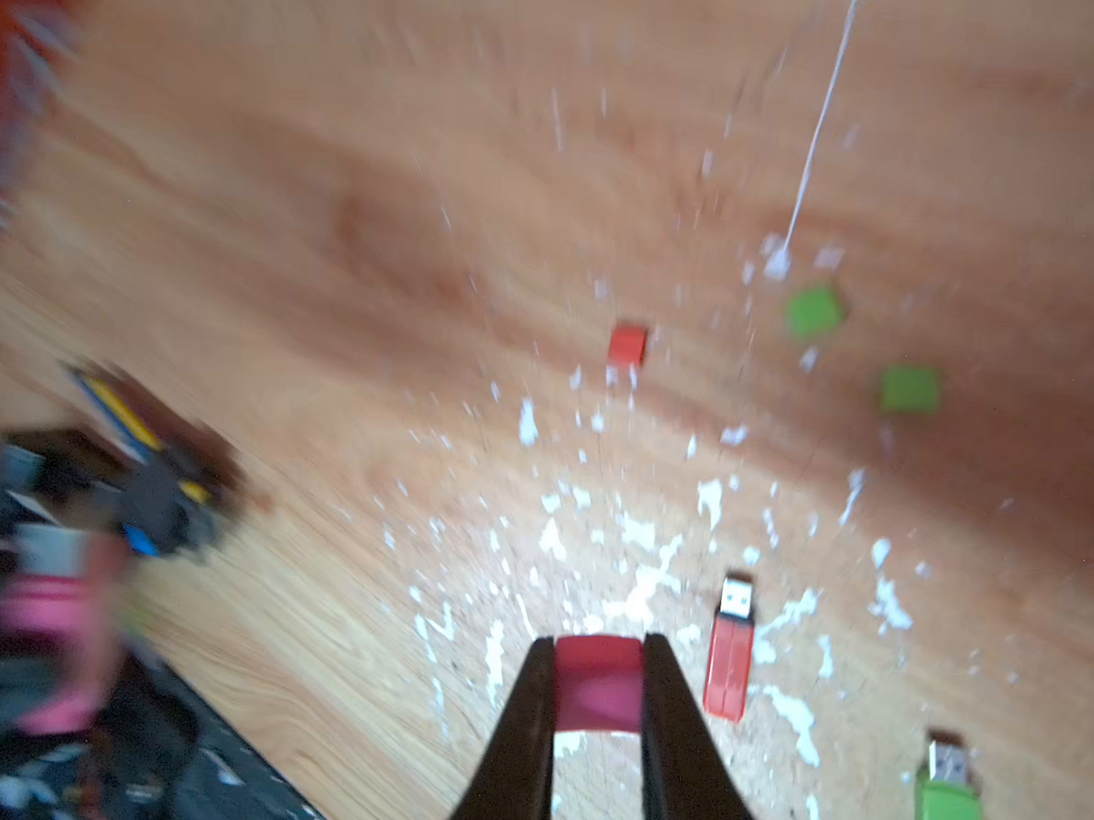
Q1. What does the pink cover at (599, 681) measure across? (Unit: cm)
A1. 1.6cm

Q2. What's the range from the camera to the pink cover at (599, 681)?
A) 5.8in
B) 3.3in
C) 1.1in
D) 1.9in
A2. B) 3.3in

